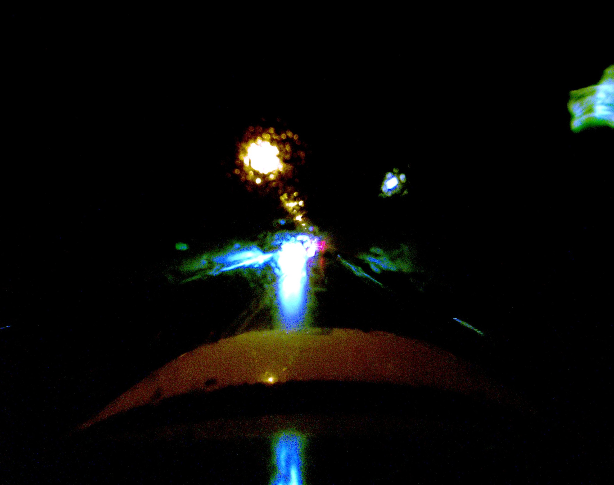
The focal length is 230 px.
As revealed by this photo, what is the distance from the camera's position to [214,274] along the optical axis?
11.3 meters

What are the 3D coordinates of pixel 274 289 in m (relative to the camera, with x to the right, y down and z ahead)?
(-1.21, 1.56, 7.52)

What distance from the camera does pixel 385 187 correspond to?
929 centimetres

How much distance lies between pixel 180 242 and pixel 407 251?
10.7m

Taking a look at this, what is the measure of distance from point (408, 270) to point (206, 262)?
11.3 meters

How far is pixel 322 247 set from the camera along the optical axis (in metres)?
26.5

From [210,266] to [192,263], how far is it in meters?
1.82

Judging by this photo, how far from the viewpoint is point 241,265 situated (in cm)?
1589

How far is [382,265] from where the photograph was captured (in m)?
12.3

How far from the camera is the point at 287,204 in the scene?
778 inches

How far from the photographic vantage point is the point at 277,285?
325 inches

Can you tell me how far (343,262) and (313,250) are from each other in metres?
10.5

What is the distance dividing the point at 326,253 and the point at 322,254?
0.47m

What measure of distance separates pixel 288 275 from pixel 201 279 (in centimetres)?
377

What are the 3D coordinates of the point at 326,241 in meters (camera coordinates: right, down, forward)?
(1.74, 0.03, 26.56)

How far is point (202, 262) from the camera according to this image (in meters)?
13.3

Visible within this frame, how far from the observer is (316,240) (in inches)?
1047

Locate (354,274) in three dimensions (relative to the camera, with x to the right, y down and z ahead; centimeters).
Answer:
(201, 149, 1056)
